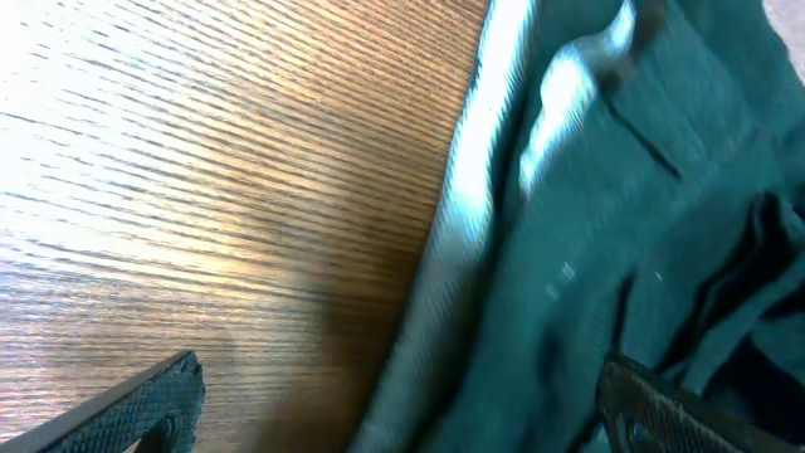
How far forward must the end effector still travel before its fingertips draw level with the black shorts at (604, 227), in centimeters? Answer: 8.3
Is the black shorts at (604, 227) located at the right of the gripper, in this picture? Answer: yes
